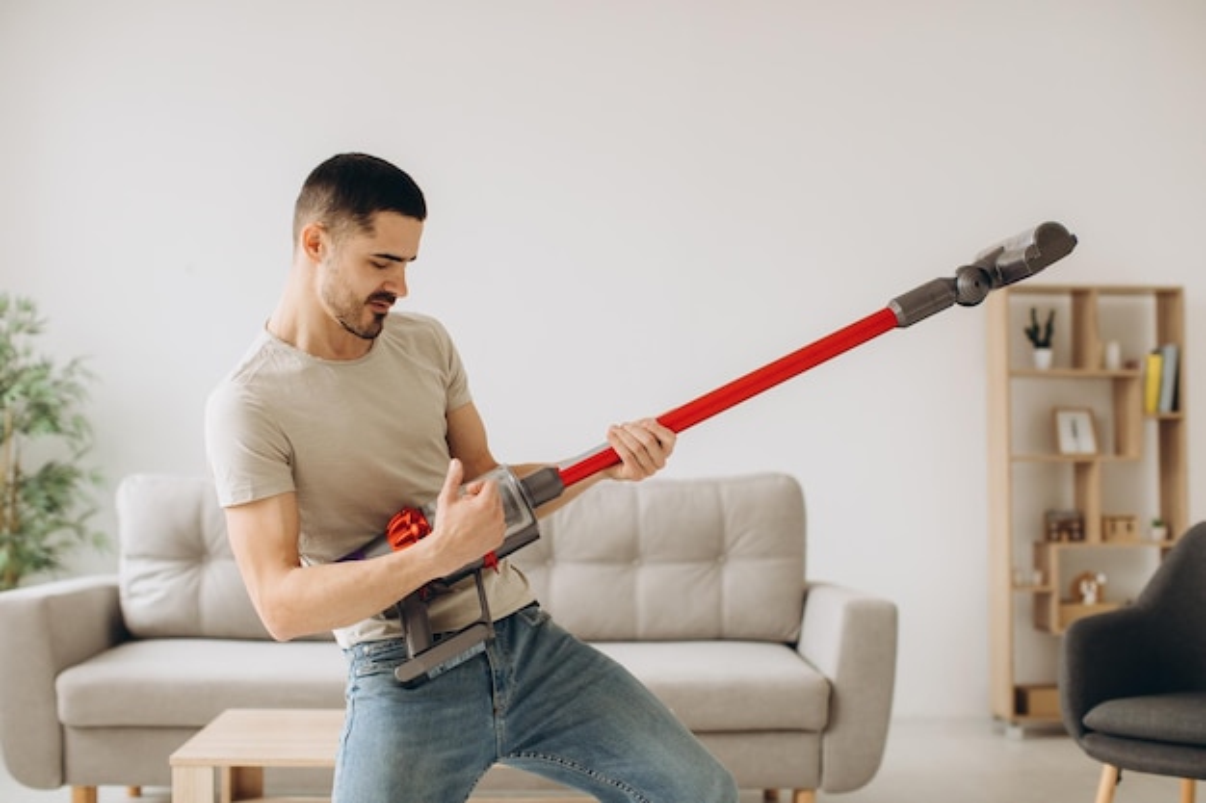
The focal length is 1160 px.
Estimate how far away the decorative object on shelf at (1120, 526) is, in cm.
422.7
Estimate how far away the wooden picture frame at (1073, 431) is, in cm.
425.4
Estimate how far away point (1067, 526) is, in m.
4.195
